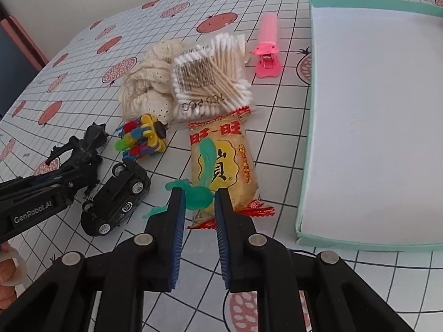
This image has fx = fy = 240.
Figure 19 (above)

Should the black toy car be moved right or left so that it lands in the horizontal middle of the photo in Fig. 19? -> Right.
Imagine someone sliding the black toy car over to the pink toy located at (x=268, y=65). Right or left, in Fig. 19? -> Right.
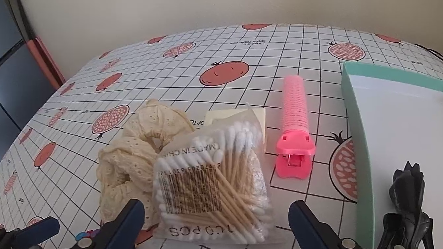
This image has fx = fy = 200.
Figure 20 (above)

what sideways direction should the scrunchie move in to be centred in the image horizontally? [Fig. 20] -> Right.
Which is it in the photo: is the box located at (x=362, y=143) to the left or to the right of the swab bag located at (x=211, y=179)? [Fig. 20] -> Right.
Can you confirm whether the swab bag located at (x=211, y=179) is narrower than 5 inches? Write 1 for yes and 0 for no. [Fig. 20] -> 1
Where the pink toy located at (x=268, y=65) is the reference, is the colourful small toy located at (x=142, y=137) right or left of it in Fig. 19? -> Left.
